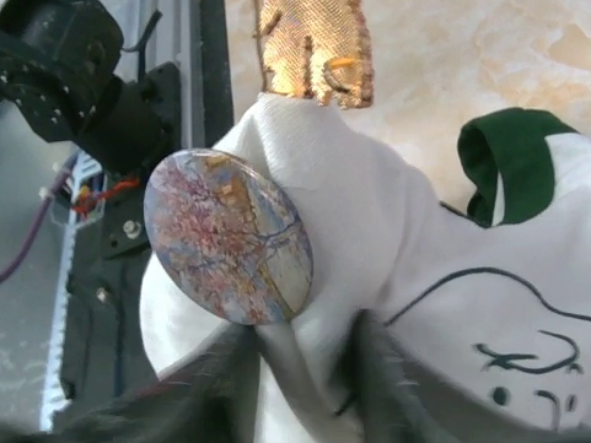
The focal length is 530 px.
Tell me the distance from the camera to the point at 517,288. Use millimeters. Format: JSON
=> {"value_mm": 164}
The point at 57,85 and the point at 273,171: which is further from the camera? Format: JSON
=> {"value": "point at 57,85"}
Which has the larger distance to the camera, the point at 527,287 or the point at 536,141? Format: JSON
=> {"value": "point at 536,141"}
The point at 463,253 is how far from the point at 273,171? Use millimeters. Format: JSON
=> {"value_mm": 74}
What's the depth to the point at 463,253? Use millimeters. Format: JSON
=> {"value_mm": 158}
